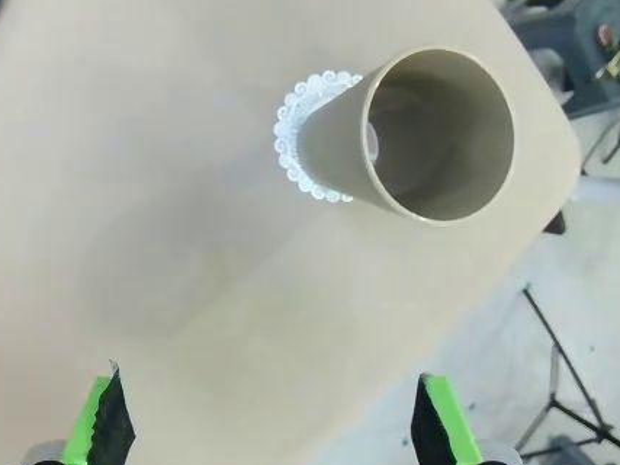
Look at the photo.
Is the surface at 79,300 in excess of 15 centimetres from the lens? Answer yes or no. yes
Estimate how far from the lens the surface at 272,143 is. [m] Estimated at 0.380 metres.
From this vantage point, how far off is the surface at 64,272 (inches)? Close to 13.7 inches.
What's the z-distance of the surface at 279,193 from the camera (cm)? About 38.6 centimetres.
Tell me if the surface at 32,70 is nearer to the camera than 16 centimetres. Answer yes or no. no
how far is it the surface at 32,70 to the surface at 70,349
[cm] I'd say 20.7 centimetres.
